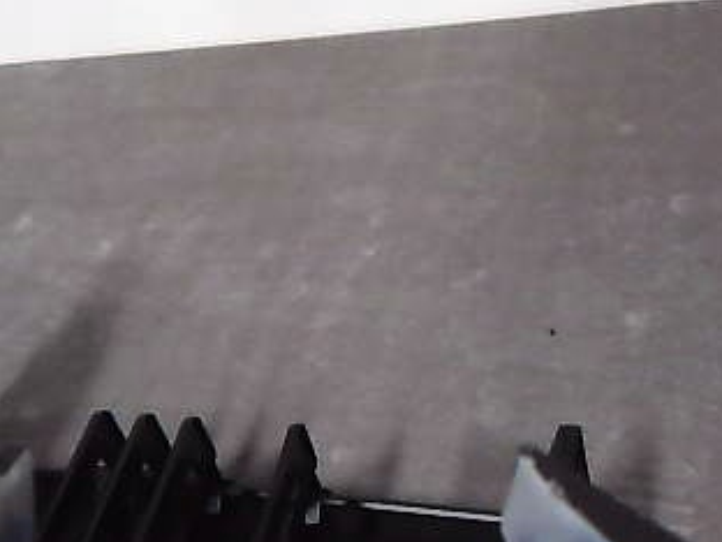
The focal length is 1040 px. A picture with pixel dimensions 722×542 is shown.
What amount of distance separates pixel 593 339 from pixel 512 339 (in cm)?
4.0

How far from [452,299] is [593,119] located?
0.16 metres

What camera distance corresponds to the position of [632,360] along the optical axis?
515 mm

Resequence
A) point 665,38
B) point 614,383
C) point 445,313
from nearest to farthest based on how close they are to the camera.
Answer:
point 614,383 → point 445,313 → point 665,38

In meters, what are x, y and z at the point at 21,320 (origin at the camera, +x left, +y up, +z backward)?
(0.213, -0.031, -0.640)

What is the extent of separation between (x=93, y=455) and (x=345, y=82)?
38.1 cm

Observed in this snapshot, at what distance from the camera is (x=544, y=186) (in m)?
0.62

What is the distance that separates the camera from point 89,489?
17.19 inches

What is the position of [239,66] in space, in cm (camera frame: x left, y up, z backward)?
(9.3, 15.7, -79.5)

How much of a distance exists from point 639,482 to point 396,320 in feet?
0.52

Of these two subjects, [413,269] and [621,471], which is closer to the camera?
[621,471]

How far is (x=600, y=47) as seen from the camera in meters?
0.70

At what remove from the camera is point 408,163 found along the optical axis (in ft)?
2.17

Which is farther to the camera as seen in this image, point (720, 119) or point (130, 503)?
point (720, 119)

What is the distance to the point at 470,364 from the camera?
0.54m

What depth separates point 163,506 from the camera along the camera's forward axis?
0.42 meters

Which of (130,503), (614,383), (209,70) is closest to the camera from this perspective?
(130,503)

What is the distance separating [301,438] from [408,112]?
1.071 feet

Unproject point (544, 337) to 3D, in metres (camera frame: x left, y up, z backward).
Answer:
(-0.093, -0.033, -0.538)

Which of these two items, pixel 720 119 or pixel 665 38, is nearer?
pixel 720 119

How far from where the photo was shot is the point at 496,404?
51.5cm

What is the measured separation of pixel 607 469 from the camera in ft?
1.56

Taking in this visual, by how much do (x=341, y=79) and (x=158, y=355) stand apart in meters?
0.26
